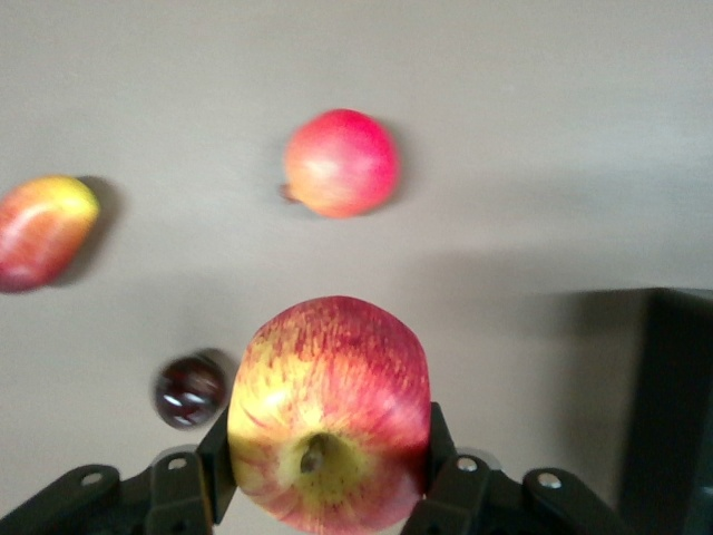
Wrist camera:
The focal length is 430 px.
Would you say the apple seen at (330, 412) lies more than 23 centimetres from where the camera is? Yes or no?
no
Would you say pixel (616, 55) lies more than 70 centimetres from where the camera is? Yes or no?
no
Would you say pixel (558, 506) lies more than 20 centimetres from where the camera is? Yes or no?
no
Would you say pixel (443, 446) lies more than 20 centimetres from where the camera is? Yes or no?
no
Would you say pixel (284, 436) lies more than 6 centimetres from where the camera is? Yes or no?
yes
